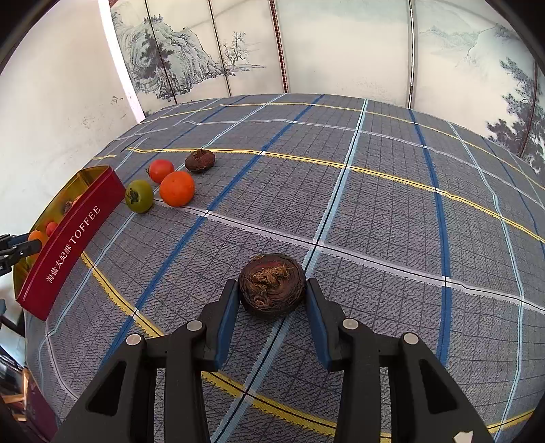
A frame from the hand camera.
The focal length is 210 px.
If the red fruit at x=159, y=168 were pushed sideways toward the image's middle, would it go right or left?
right
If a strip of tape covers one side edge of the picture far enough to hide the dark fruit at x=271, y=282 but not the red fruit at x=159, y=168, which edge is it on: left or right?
right
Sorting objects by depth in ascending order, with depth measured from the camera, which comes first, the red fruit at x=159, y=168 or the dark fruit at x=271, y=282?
the dark fruit
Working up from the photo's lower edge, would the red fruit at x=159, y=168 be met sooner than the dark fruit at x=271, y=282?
no
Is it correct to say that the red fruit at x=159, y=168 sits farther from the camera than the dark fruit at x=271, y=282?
yes
